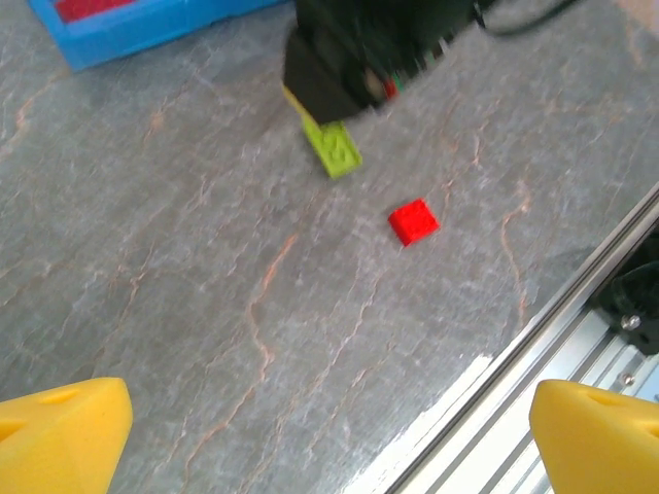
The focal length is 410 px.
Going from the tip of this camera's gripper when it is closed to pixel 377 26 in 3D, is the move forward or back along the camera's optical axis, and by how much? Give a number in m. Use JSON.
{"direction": "forward", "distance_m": 0.087}

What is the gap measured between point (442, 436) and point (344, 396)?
0.084m

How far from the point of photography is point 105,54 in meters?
0.352

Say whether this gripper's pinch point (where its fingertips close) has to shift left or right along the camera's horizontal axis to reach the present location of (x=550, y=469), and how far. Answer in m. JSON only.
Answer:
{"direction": "right", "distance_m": 0.048}

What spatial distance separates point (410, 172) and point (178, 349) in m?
0.260

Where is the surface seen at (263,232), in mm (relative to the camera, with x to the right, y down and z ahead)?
(-53, -14, 351)

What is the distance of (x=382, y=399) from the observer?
1.050 ft

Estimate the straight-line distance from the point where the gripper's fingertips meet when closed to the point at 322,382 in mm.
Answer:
235

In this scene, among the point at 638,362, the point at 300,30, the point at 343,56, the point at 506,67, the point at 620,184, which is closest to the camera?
the point at 343,56

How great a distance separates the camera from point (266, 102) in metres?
0.394

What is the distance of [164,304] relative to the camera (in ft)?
1.049

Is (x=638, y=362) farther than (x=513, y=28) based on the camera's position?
No

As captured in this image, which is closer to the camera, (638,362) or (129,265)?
(129,265)

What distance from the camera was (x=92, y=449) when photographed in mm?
81

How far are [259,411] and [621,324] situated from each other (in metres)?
0.325

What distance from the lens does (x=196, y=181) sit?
357mm

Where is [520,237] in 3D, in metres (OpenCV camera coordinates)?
(0.187, -0.010, 0.385)

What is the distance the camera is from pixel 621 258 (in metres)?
0.394

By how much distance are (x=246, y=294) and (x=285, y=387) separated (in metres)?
0.080

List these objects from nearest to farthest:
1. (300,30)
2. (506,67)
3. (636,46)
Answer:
1. (300,30)
2. (506,67)
3. (636,46)

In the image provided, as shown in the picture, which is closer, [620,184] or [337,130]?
[337,130]

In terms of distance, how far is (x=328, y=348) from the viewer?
327mm

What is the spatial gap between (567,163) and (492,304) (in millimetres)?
186

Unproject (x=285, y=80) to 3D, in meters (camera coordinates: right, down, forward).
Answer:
(-0.023, -0.097, 0.235)

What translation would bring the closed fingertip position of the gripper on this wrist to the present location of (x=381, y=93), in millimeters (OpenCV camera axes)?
(26, -108, 96)

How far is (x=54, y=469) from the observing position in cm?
7.0

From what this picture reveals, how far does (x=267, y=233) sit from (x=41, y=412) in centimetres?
28.1
